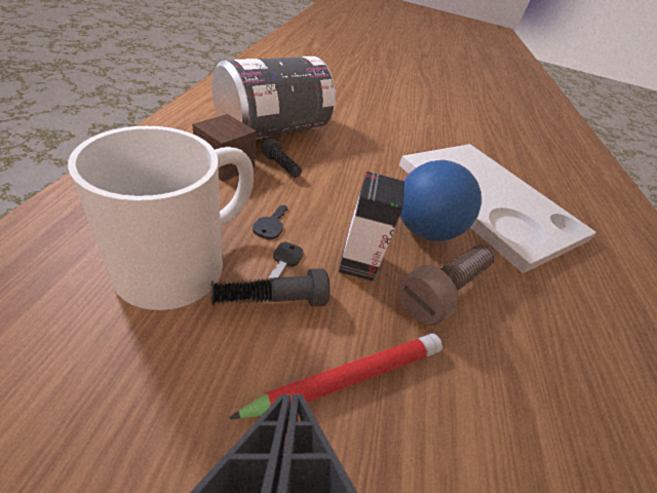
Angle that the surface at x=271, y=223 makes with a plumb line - 89°
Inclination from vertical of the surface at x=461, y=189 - 53°
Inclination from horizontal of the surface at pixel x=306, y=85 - 51°
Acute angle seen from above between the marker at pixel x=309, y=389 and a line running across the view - 24°
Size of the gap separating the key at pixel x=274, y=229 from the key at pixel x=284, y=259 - 0.8cm
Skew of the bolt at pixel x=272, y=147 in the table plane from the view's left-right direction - 51°
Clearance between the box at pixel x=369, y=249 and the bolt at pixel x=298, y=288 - 2.0cm
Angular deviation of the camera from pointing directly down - 47°
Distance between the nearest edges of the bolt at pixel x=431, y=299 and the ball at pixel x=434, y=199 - 1.3cm
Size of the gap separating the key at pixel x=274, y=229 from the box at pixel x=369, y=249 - 5.1cm
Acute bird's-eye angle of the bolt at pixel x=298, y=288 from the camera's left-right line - 12°
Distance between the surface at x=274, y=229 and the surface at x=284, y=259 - 3.2cm
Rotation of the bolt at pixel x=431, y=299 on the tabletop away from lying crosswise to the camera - 40°
